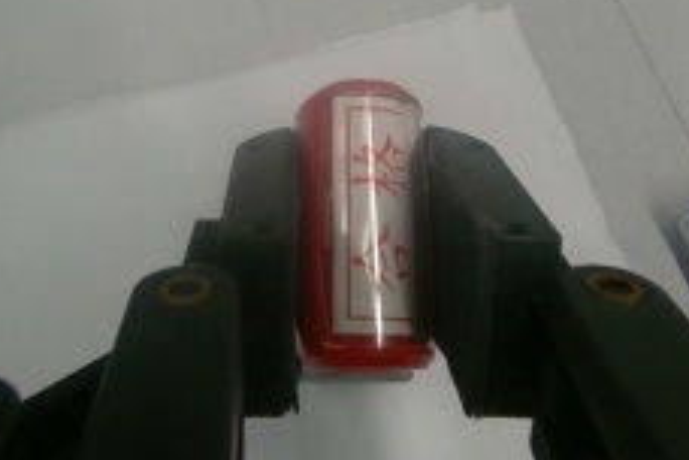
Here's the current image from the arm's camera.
the red cylindrical stamp @ [361, 325] depth from viewpoint - 8.8 centimetres
required jaw opening for the white label @ [376, 122] - 1.1 centimetres
the red cylindrical stamp @ [361, 325] → the white label @ [376, 122] length - 3.0 centimetres
the white label @ [376, 122] depth estimate - 9.8 centimetres
